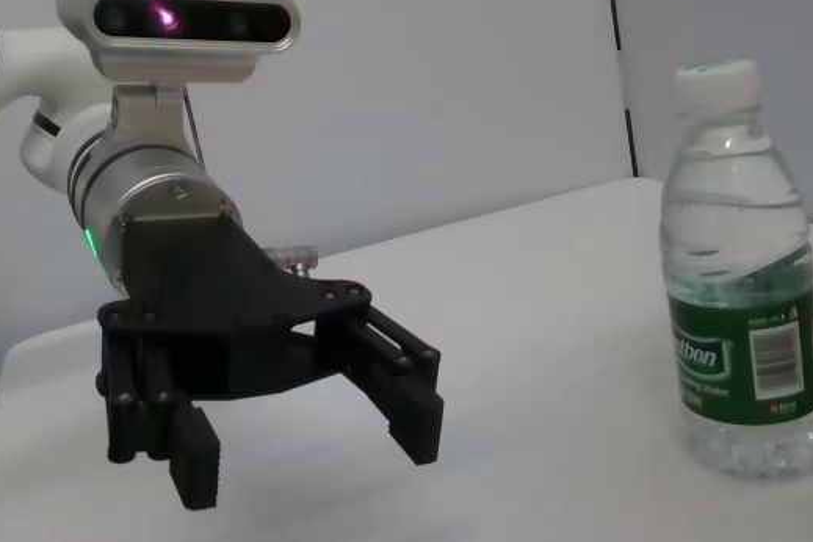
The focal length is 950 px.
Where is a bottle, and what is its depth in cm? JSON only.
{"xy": [735, 226], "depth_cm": 39.0}
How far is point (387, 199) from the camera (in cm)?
89.5
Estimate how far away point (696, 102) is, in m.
0.389
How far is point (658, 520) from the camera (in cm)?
40.4
